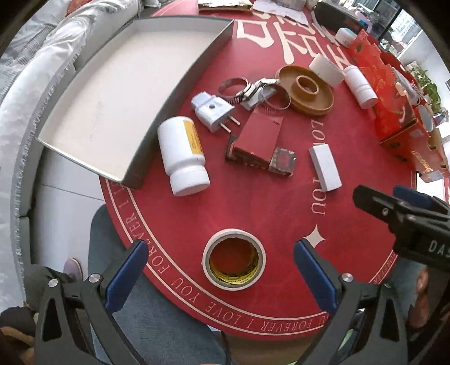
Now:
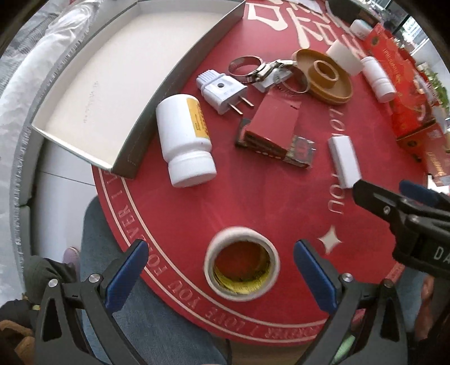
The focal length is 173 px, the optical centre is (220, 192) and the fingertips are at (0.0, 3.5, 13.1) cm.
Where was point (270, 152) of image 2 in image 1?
[256, 164]
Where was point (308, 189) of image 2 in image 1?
[291, 194]
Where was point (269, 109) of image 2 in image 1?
[254, 126]
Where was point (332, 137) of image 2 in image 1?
[313, 147]
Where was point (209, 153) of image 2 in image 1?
[203, 167]
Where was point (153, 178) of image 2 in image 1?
[157, 189]
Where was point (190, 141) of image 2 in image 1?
[188, 157]
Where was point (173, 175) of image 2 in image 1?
[174, 186]
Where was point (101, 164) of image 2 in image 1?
[110, 176]
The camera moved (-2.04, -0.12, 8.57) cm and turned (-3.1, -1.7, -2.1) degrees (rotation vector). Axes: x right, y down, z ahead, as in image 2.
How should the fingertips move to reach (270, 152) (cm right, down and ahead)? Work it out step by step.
In image 1: (256, 164)
Lens distortion: too large to triangulate
Depth ≈ 17.8 cm
Right of the camera ≈ 5.3 cm
Down from the camera ≈ -4.2 cm
From the fingertips = (right, down, depth) - fingertips = (5.3, -4.2, 17.8) - (0.0, 3.5, 13.1) = (5.3, -7.7, 4.7) cm
Would closing now pinch that exact spot? no
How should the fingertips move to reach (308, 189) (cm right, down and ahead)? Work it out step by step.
In image 1: (291, 194)
Lens distortion: too large to triangulate
Depth ≈ 18.3 cm
Right of the camera ≈ 10.2 cm
Down from the camera ≈ -0.3 cm
From the fingertips = (right, down, depth) - fingertips = (10.2, -0.3, 18.3) - (0.0, 3.5, 13.1) = (10.2, -3.8, 5.2) cm
Would closing now pinch that exact spot? no
